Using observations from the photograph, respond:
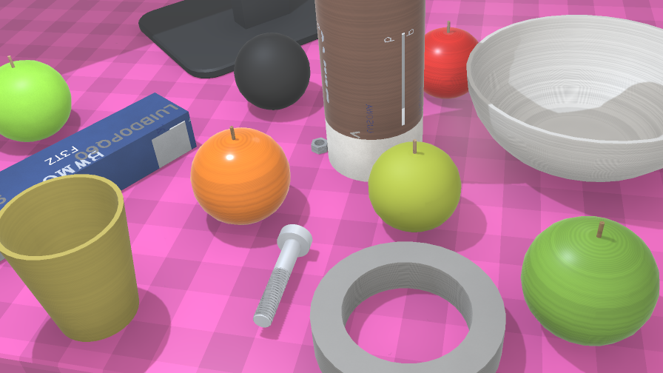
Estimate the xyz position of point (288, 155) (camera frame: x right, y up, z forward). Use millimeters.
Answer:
(-35, 25, 566)

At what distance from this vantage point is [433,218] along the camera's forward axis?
458 mm

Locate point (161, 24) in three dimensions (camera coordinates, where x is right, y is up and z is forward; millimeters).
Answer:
(-183, 175, 748)

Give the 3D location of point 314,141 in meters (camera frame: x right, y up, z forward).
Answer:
(-0.014, 0.037, 0.568)

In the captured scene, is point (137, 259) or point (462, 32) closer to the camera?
point (137, 259)

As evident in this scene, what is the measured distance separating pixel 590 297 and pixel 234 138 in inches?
9.77

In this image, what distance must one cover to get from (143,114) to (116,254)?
0.191 meters

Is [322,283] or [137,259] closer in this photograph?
[322,283]

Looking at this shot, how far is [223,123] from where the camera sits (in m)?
0.610

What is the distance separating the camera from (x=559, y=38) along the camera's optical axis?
584 millimetres

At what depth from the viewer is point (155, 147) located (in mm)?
551

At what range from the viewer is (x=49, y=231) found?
1.422 feet

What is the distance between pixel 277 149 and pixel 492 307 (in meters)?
0.182

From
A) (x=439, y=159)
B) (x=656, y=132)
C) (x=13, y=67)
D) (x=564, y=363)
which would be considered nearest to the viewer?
(x=564, y=363)

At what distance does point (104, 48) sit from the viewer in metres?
0.736

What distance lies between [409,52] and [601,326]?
21.6 cm

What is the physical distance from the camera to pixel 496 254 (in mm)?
465

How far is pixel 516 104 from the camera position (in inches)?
22.71

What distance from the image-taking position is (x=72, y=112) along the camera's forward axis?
2.103 feet

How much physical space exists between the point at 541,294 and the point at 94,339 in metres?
0.269

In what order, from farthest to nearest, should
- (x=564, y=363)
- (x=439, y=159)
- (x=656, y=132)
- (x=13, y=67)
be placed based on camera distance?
(x=13, y=67) > (x=656, y=132) > (x=439, y=159) > (x=564, y=363)

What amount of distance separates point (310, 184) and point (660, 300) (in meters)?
0.255
